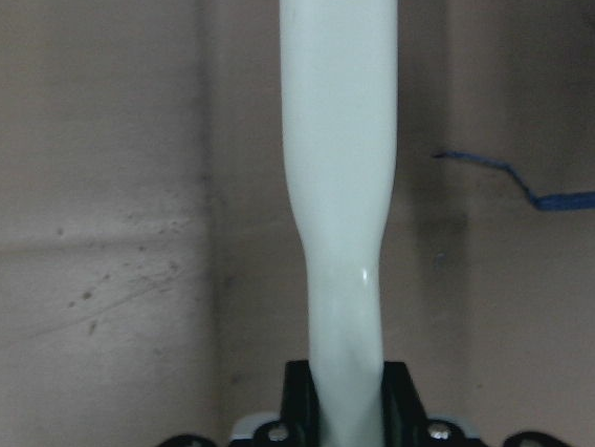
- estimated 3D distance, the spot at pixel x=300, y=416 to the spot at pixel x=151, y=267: 20 centimeters
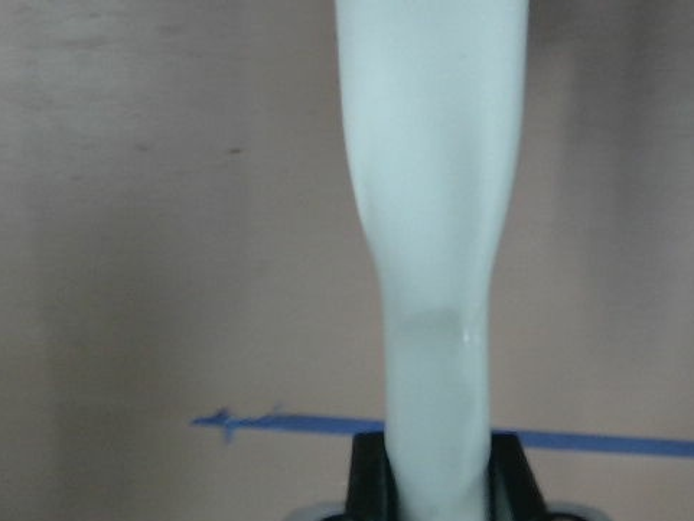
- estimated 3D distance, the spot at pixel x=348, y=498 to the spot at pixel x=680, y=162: 22 centimeters
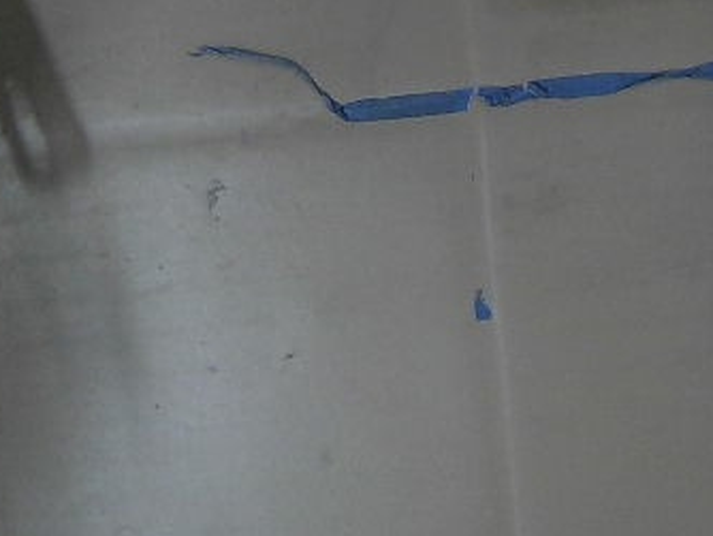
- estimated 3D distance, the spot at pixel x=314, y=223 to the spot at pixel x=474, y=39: 11 centimeters
